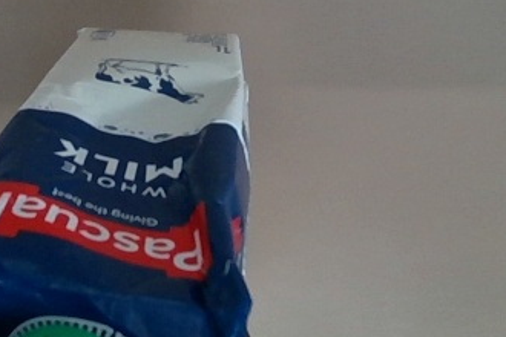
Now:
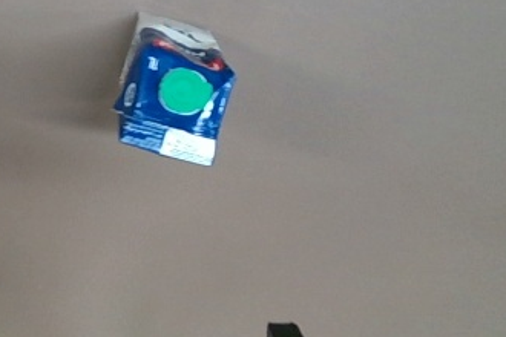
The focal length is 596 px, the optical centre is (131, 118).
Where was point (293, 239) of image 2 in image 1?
[501, 287]
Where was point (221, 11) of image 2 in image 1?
[359, 12]
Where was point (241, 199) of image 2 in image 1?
[417, 248]
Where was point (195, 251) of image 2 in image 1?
[357, 307]
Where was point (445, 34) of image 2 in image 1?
out of view
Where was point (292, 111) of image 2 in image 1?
[491, 133]
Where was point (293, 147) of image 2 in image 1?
[496, 180]
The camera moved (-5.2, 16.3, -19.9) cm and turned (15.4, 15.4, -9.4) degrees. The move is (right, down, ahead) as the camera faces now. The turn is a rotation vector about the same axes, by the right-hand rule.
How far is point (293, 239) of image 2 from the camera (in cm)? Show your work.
Same point in image 1: (501, 287)
Lens distortion: small
Corrected for the turn = (501, 287) rotated by (-15.4, -15.4, 9.4) degrees = (294, 495)
Disparity in y = 495 - 239 = 256 px
Pixels from centre = 495 - 118 = 377 px
Depth = (focal length * move down - pixels from centre * move ahead) / disparity = (596 * 16.3 - 377 * (-19.9)) / 256 = (9714.8 - (-7502.3)) / 256 = 17217.1 / 256 = 67.3 cm
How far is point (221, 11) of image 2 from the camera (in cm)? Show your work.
Same point in image 1: (359, 12)
Lens distortion: small
Corrected for the turn = (359, 12) rotated by (-15.4, -15.4, 9.4) degrees = (188, 199)
Disparity in y = 199 - 11 = 188 px
Pixels from centre = 199 - 118 = 81 px
Depth = (focal length * move down - pixels from centre * move ahead) / disparity = (596 * 16.3 - 81 * (-19.9)) / 188 = (9714.8 - (-1611.9)) / 188 = 11326.7 / 188 = 60.2 cm
